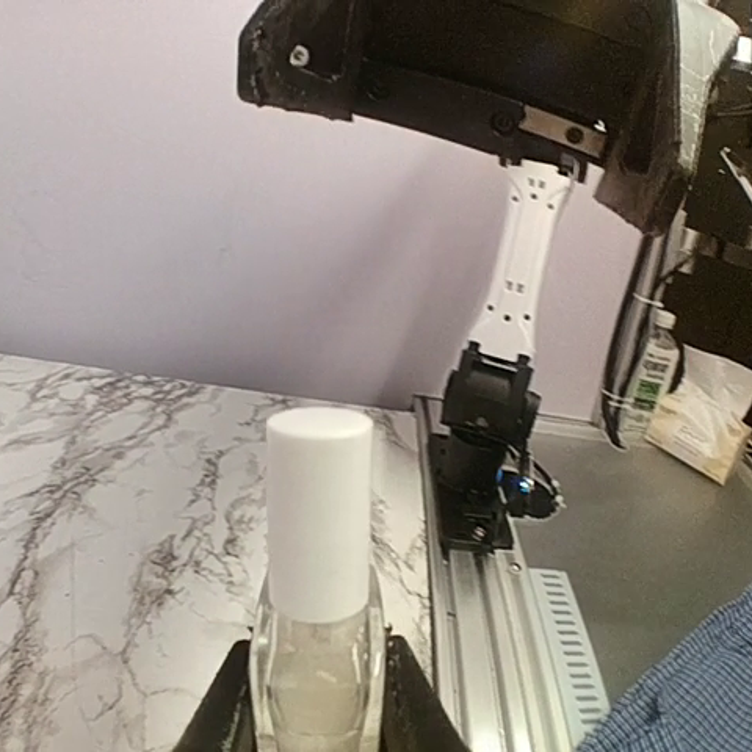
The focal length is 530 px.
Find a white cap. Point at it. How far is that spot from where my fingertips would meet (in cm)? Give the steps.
Where the fingertips would meet: pixel (318, 660), depth ≈ 9.3 cm
White cap: pixel (320, 445), depth ≈ 7.0 cm
Forward = object depth − fingertip depth = 7.0 − 9.3 = -2.3 cm
Right of the fingertips ≈ 0.0 cm
Down from the fingertips ≈ -4.5 cm
Distance = √(forward² + right² + down²) = √((-2.3)² + 0.0² + (-4.5)²) = 5.1 cm
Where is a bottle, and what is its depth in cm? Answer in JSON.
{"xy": [660, 356], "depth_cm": 63.2}
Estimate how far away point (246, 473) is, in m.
0.516
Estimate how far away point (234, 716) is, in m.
0.063
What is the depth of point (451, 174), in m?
0.608
